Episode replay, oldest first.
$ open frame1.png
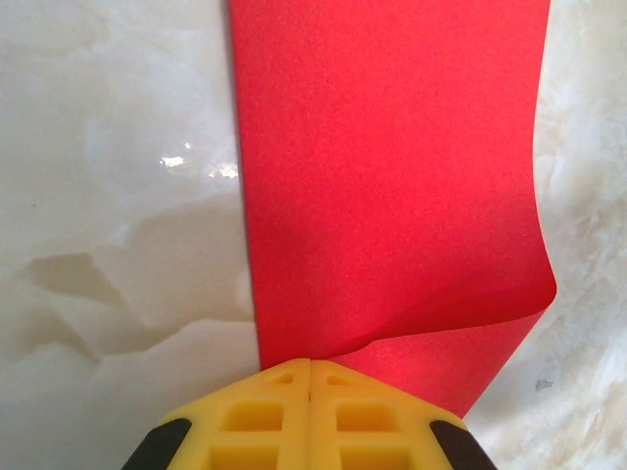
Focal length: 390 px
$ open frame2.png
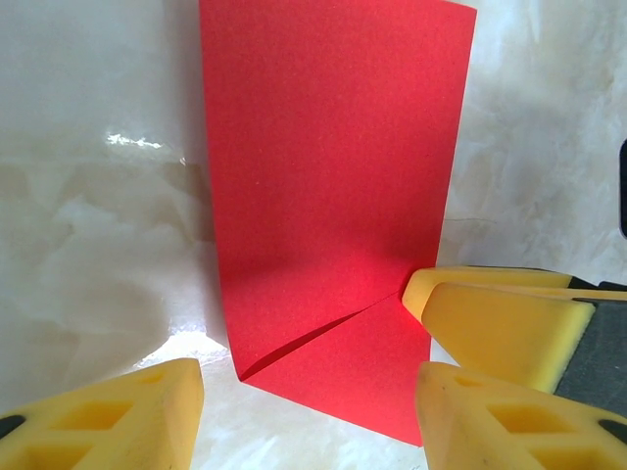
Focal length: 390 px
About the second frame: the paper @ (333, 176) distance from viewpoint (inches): 4.6
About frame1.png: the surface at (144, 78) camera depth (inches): 2.5
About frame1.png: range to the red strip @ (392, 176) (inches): 3.7
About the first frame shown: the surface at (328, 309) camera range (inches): 3.6
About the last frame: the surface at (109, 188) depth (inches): 3.4
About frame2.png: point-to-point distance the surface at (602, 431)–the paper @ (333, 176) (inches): 3.3
